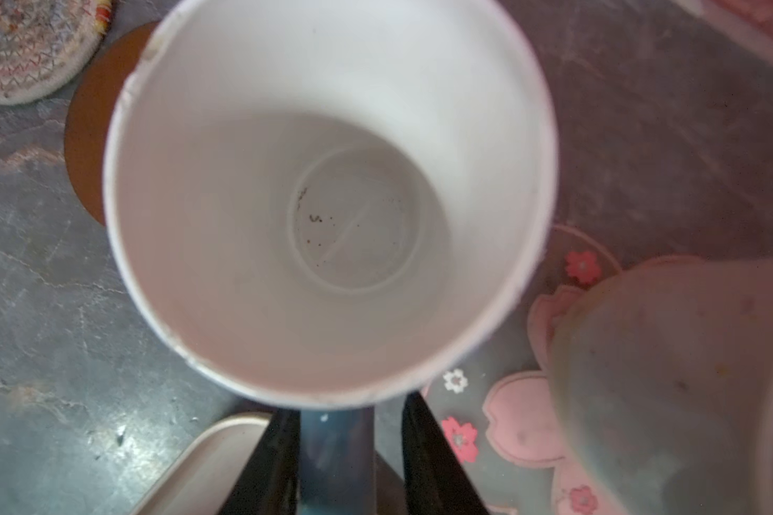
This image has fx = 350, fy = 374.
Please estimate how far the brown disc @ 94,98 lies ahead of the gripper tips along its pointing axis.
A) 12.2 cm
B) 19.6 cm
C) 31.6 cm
A) 12.2 cm
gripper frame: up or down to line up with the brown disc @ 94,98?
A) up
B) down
A) up
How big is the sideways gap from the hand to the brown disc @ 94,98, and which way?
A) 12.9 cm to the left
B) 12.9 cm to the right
A) 12.9 cm to the left
